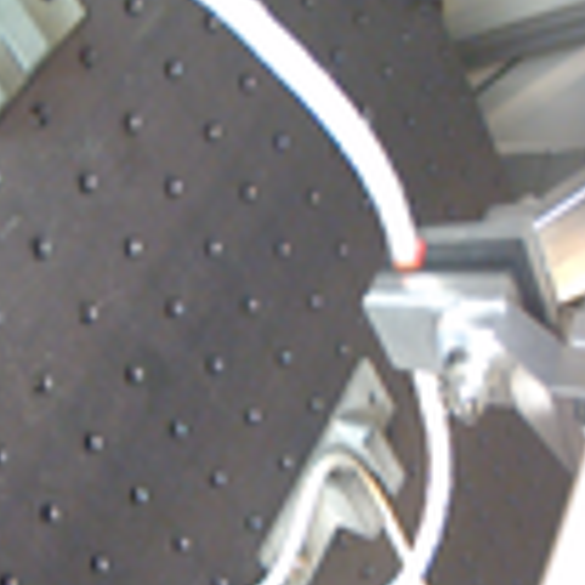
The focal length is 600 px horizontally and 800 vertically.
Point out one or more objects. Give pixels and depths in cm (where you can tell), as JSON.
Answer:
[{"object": "cable", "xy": [252, 42]}, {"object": "clip", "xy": [337, 502], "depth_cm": 26.8}]

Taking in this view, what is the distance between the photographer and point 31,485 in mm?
192

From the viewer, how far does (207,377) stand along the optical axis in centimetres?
23.9

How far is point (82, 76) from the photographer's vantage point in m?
0.20

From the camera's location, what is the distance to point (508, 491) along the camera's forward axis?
15.26 inches

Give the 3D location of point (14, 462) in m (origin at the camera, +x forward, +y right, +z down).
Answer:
(0.189, -0.096, 0.045)

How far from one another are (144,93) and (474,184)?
21.8cm

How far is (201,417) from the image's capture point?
0.24 m

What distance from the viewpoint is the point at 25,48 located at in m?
0.17

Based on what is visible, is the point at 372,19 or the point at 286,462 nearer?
the point at 286,462

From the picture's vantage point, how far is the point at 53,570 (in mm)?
197

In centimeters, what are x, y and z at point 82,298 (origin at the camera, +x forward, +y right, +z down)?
(20.5, -7.5, 0.2)

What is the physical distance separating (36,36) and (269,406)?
0.493 feet

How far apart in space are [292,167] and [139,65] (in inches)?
3.12

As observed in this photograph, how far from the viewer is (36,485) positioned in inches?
7.64

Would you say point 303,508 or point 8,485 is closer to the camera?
point 8,485

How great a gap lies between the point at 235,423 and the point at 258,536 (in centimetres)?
4.2

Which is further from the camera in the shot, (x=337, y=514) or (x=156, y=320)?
(x=337, y=514)
